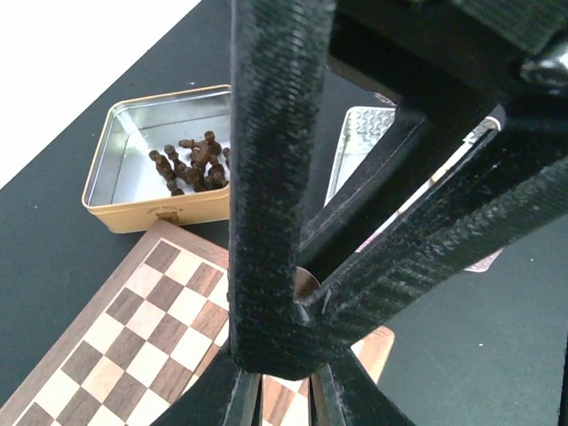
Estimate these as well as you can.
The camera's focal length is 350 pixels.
Between the spot at pixel 332,330 and the spot at pixel 181,293, the lens is nearest to the spot at pixel 332,330.
As far as I can tell, the yellow tin at 107,186 is 45.0 cm from the camera.
Checking the spot at pixel 116,274 against the spot at pixel 51,75, the one with less depth is the spot at pixel 116,274.
Seen from the camera, the spot at pixel 48,319 lies at a depth of 38.3 cm.
The z-distance from the camera to the spot at pixel 401,203 is 8.1 cm.
As far as I can tell, the spot at pixel 385,207 is 8.1 cm from the camera.
